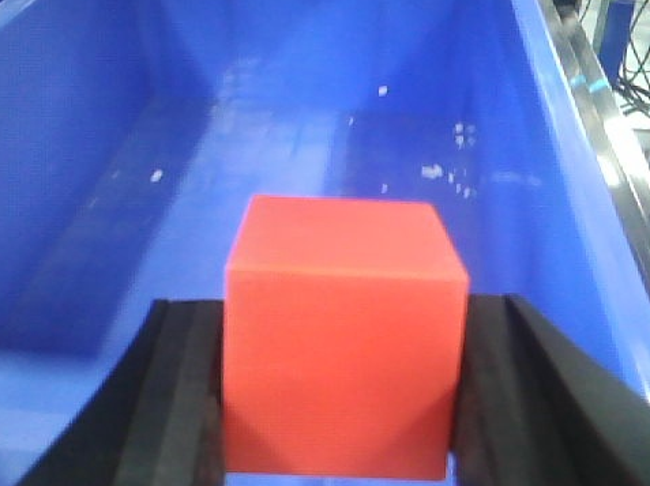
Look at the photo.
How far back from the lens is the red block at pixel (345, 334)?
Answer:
96 mm from the camera.
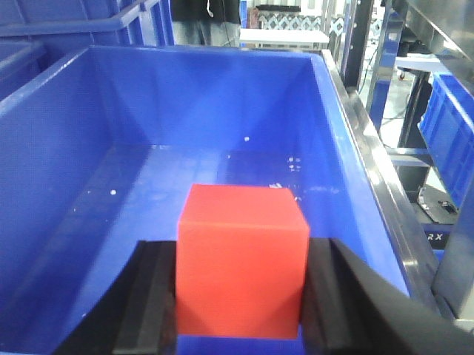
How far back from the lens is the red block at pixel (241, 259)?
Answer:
98 mm from the camera.
